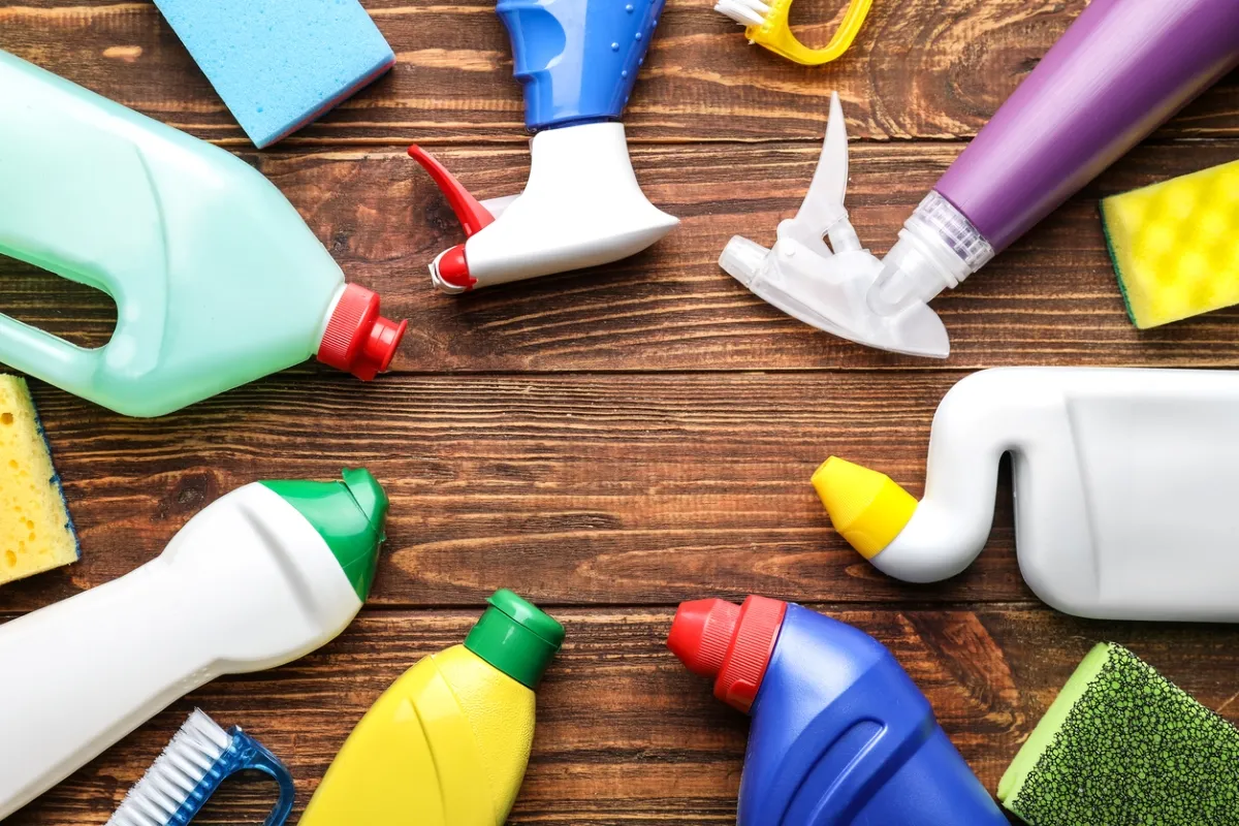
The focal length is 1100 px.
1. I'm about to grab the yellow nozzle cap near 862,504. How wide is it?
The yellow nozzle cap near 862,504: about 2.9cm.
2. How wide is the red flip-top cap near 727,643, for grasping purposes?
It's about 4.0cm across.
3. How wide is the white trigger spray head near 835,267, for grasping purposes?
Looks like 8.0cm.
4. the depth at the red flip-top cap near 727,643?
42.6cm from the camera.
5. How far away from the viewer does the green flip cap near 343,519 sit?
Around 43.3cm.
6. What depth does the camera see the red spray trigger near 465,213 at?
Depth: 44.1cm.
